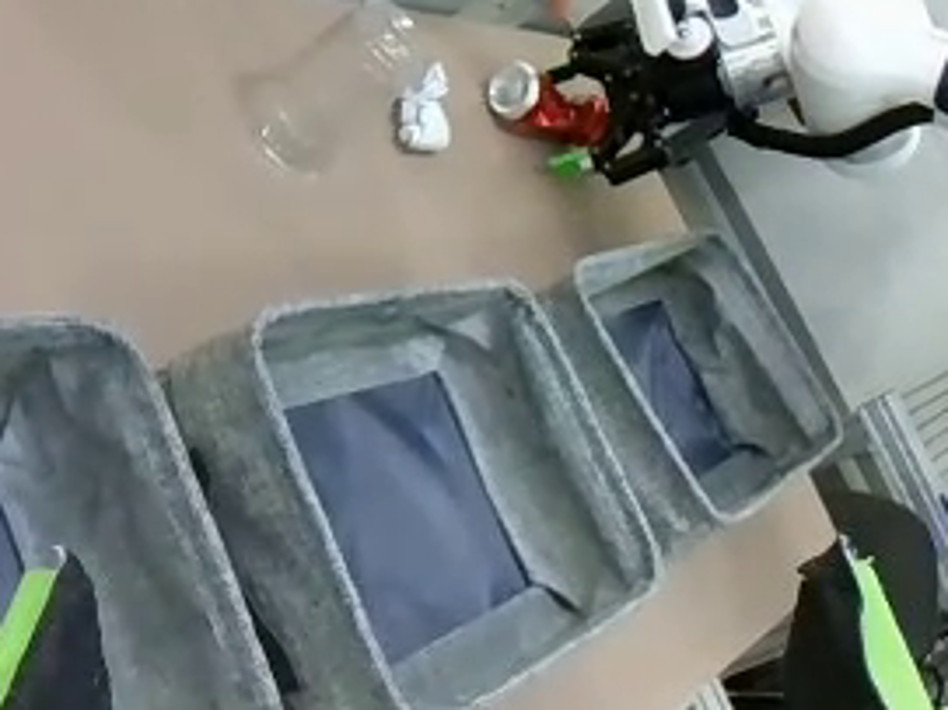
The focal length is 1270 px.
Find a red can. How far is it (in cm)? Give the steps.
Position in the image: (529, 106)
Opposite edges: (488, 84), (607, 135)
Size in pixels = sqrt((607 - 488)^2 + (135 - 84)^2) = 129 px
True size: about 11.6 cm
Depth = focal length * true size / size in pixels = 1270 * 11.6 / 129 = 114.2 cm
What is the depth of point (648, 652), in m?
0.85
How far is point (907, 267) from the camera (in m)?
3.57
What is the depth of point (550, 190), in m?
1.09
